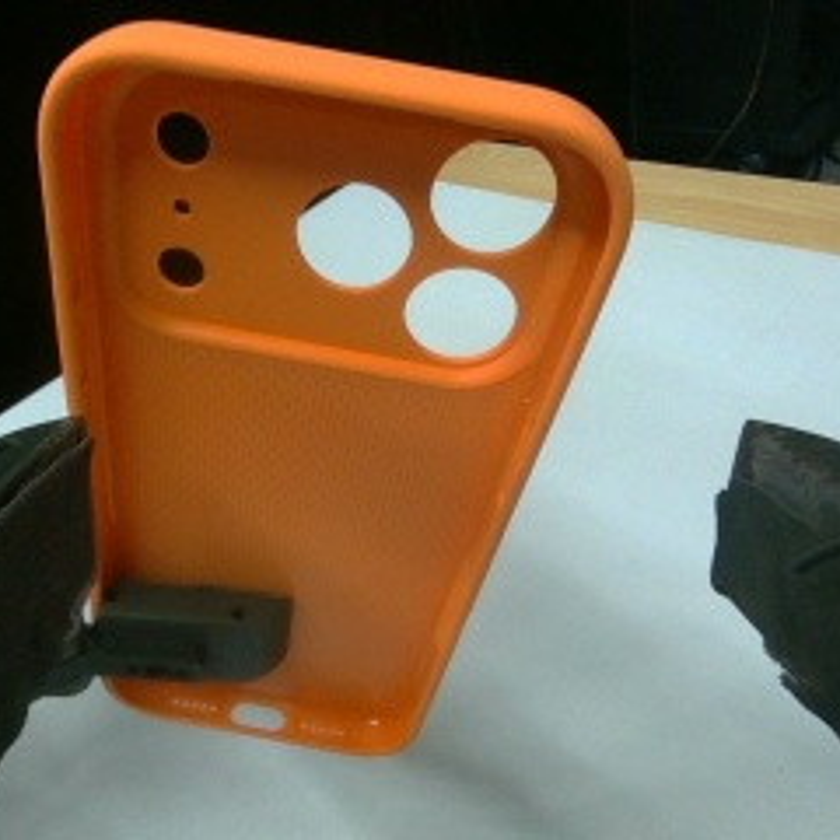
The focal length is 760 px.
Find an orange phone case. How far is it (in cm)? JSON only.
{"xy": [316, 446], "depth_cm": 13.4}
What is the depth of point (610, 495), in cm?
29.2
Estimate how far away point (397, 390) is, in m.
0.124
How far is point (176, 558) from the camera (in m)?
0.157
